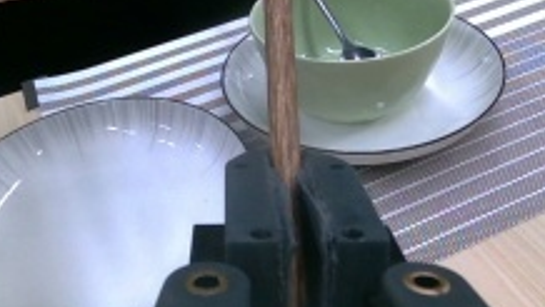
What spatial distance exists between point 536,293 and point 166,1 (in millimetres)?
1172

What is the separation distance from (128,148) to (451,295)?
300mm

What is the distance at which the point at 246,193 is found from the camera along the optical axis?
0.093 meters

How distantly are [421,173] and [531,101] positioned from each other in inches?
4.05

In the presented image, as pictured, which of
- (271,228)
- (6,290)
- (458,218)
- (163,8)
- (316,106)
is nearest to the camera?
(271,228)

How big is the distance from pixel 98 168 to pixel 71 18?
940 millimetres

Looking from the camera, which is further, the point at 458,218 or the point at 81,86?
the point at 81,86

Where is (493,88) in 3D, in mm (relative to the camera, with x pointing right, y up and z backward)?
(133, 39, -337)

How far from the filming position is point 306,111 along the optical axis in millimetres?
344

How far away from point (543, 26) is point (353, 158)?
0.230m

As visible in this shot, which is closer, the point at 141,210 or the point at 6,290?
the point at 6,290

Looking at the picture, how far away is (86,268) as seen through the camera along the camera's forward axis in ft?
0.928

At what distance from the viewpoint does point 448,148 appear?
343mm

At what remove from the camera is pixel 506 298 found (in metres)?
0.261

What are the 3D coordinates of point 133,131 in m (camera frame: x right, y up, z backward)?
(-0.090, 0.015, -0.347)

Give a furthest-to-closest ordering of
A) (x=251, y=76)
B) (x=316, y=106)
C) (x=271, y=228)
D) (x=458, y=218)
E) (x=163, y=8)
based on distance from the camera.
1. (x=163, y=8)
2. (x=251, y=76)
3. (x=316, y=106)
4. (x=458, y=218)
5. (x=271, y=228)

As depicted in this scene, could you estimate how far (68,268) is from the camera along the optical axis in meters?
0.283

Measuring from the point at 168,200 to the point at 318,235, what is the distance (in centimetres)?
24.1

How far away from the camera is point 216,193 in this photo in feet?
1.005

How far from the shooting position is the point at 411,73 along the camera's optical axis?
314 millimetres

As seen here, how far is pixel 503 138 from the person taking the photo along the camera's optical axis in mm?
345

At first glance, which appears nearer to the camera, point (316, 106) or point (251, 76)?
point (316, 106)

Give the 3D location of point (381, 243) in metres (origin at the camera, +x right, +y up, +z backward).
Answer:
(0.015, -0.013, -0.077)
